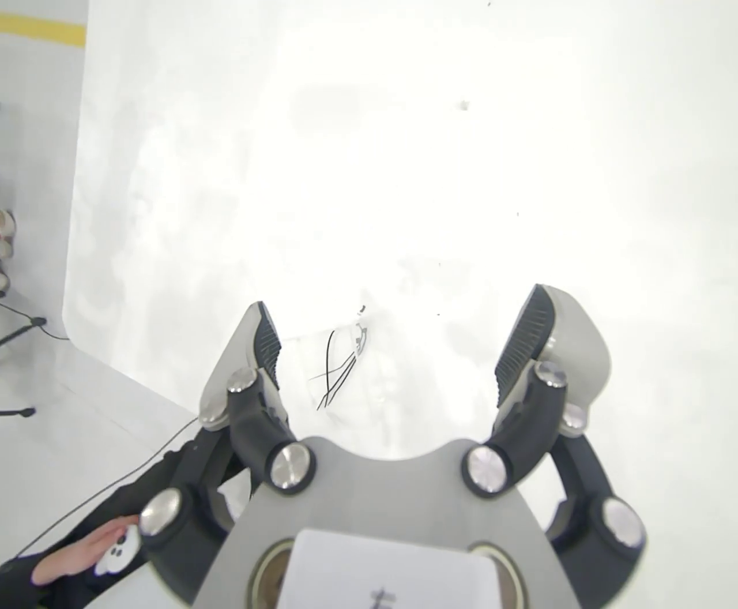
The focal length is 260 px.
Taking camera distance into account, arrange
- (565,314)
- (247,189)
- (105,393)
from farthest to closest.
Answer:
(105,393), (247,189), (565,314)

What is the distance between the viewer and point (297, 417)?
0.948ft

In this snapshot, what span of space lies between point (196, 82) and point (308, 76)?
0.152 meters

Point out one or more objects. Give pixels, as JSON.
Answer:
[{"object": "zip ties", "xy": [331, 375]}]

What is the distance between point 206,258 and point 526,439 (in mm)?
364

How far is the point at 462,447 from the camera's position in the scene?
6.0 cm

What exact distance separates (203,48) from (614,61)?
419 mm

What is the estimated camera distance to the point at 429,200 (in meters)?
0.239

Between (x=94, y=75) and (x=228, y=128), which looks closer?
(x=228, y=128)

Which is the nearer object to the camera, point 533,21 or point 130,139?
point 533,21

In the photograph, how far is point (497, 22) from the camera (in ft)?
0.708

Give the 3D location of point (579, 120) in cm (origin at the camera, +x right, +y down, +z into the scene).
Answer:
(15.0, -13.1, 20.5)

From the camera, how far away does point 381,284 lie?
0.254m

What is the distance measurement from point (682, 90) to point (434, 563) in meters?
0.311

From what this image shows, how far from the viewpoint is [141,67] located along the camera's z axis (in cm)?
32.7

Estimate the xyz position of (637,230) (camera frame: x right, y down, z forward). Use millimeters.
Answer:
(191, -42, 199)

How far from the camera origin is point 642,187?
19.7 centimetres

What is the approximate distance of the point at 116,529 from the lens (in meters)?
0.508
